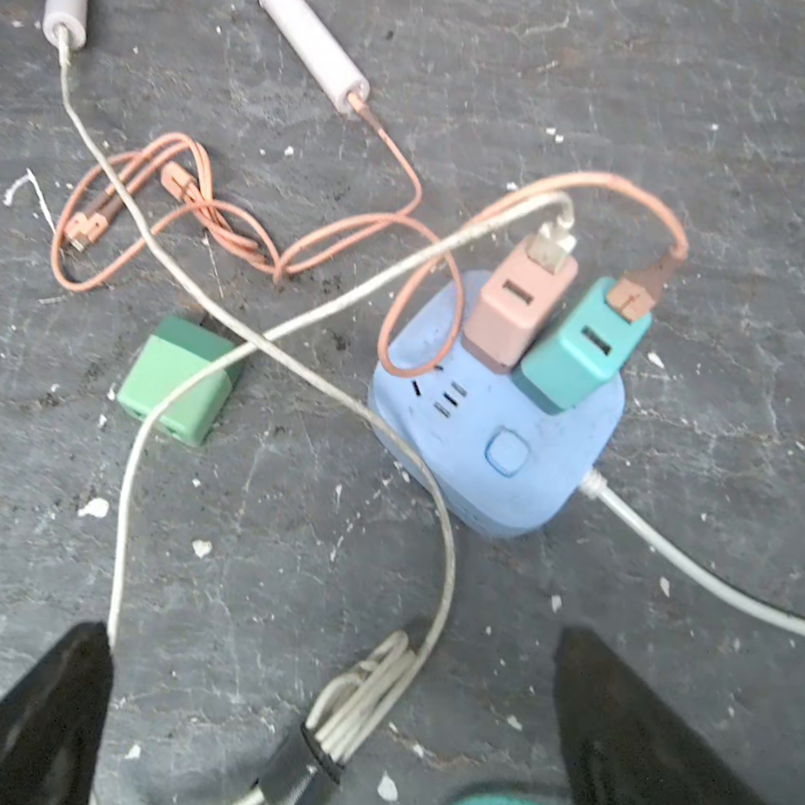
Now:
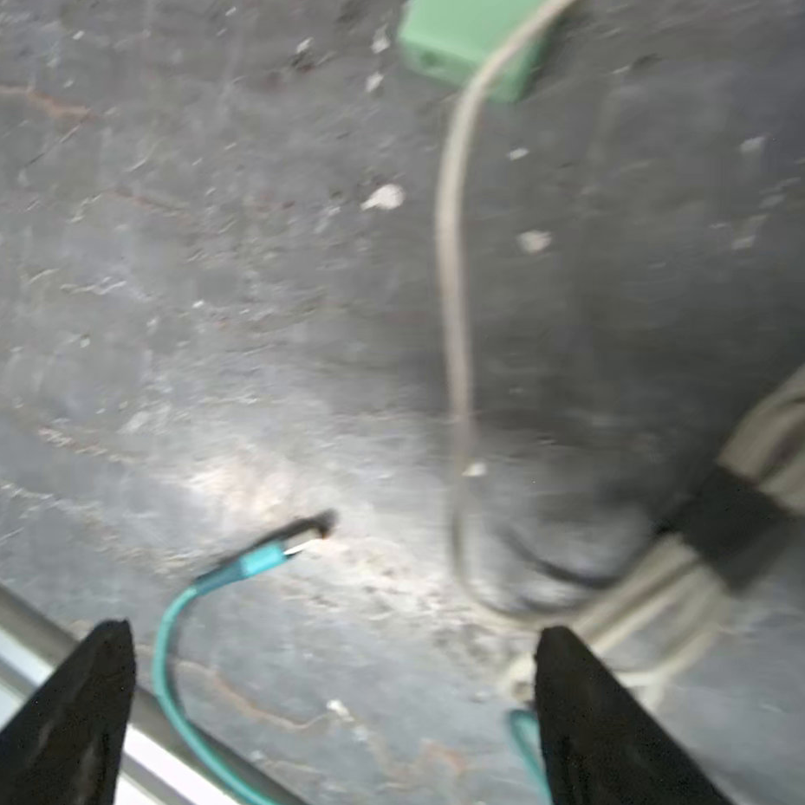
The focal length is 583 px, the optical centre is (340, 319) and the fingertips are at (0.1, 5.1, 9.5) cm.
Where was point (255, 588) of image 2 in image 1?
out of view
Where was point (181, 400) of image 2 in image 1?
out of view
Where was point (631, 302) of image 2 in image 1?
[262, 599]
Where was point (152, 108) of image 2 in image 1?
out of view
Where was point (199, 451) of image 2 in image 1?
out of view
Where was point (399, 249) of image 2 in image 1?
[99, 550]
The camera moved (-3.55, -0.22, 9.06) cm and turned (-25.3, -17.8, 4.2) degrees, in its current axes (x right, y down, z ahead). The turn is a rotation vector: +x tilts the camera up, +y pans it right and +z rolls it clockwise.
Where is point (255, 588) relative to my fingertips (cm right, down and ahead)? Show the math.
Same point in image 1: out of view, so can't triangulate
Depth by eye ≈ 20.7 cm
Right of the camera ≈ -3.0 cm
Down from the camera ≈ 8.9 cm
Offset = (right, down, depth) - fingertips = (-3.0, 8.9, 20.7) - (0.1, 5.1, 9.5) = (-3.1, 3.8, 11.2) cm
Would closing now pinch that exact spot? no
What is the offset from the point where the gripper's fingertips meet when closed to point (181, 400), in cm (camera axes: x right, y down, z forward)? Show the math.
Same point in image 1: out of view, so can't triangulate
Depth by eye ≈ 21.8 cm
Right of the camera ≈ -5.9 cm
Down from the camera ≈ 2.8 cm
Offset = (right, down, depth) - fingertips = (-5.9, 2.8, 21.8) - (0.1, 5.1, 9.5) = (-6.0, -2.3, 12.3) cm
Would closing now pinch that exact spot? no
